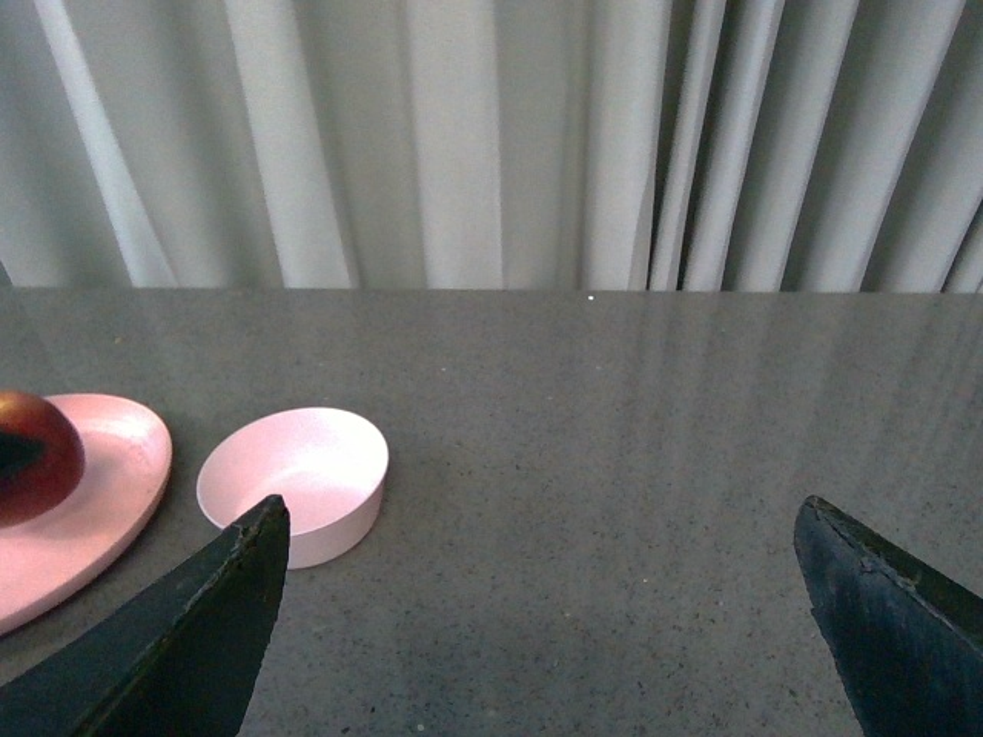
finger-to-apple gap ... 40.1 centimeters
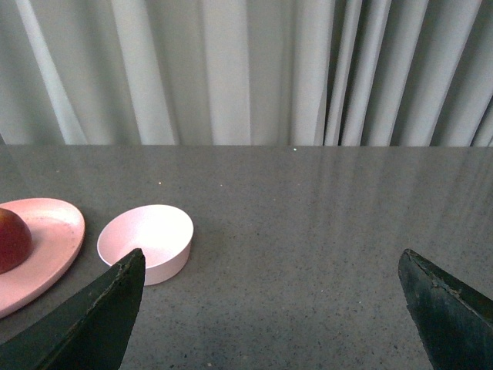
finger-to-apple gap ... 42.0 centimeters
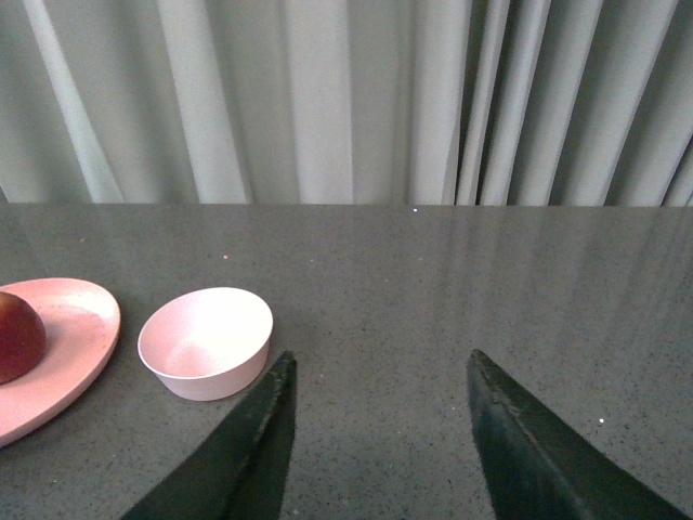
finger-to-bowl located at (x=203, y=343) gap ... 36.5 centimeters
